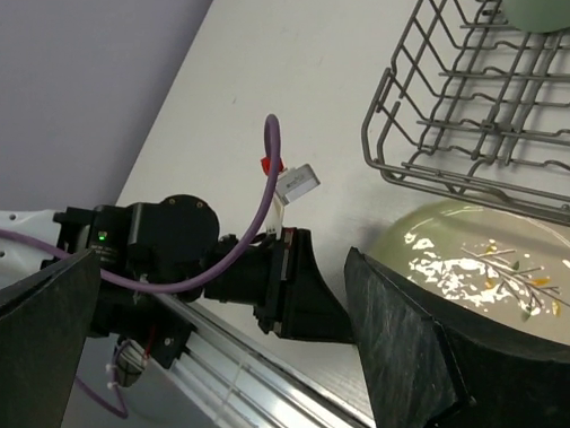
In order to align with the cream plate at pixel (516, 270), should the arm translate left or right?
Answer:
right
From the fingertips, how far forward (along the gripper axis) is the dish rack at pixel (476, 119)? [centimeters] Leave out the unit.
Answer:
26.3
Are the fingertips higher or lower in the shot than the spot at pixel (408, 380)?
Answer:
higher
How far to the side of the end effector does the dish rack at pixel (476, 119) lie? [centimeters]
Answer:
23.9 right
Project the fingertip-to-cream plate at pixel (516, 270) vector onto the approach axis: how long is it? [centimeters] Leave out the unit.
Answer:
11.3
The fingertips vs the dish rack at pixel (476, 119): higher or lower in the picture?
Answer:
lower
